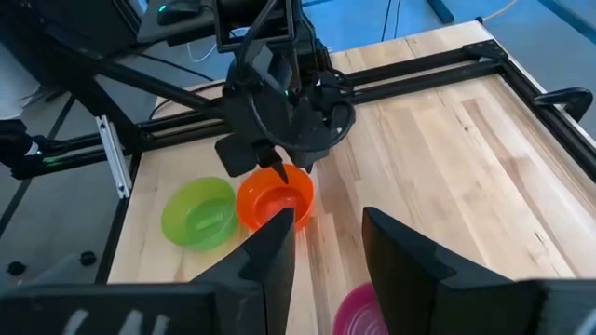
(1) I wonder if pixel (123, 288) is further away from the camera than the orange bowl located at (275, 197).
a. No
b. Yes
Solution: a
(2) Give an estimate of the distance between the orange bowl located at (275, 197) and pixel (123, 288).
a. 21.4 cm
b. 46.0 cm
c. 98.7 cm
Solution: b
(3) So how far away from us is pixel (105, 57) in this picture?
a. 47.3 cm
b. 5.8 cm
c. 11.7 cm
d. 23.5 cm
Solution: a
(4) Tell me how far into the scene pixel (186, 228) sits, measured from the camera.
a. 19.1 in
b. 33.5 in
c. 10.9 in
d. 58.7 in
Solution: a
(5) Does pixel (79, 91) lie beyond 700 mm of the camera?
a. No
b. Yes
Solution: a
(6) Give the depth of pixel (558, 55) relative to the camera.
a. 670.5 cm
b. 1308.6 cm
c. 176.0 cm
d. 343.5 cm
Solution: c
